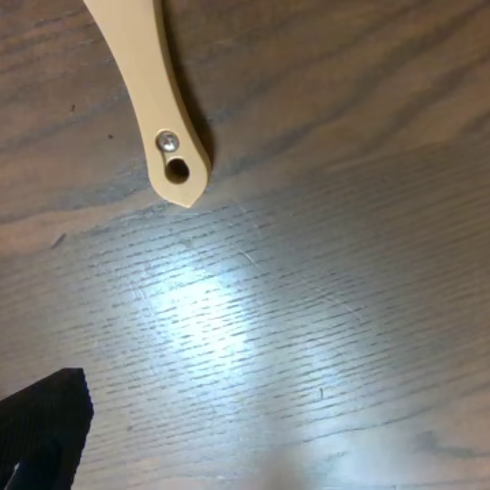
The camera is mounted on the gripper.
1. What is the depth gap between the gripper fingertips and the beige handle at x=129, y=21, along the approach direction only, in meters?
0.11 m
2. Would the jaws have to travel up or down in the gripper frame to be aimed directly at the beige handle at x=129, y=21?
up
